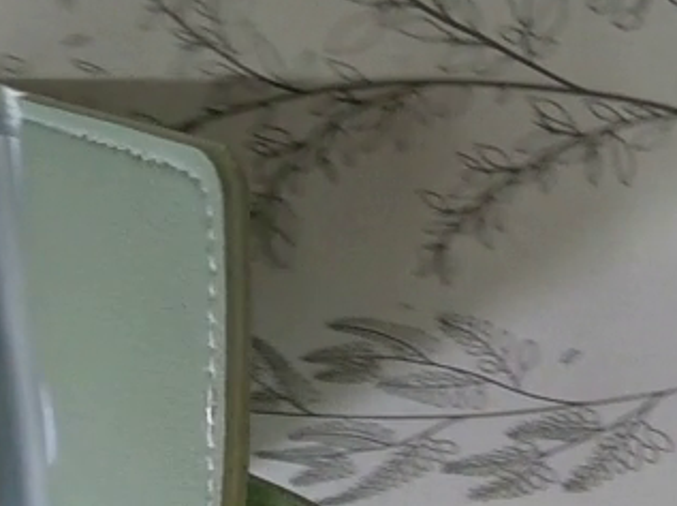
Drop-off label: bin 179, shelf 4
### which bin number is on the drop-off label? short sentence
The label says bin 179.

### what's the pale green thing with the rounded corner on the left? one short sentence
It looks like a stitched, leather-like wallet or card holder.

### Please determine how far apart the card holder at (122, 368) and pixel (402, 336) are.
Approximately 4.8 cm.

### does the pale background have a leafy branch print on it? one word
Yes

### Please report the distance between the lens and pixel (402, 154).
Approximately 13.0 cm.

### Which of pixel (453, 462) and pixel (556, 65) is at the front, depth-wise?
Pixel (556, 65).

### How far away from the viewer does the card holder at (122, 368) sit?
Approximately 14.3 cm.

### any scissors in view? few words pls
No, no scissors visible.

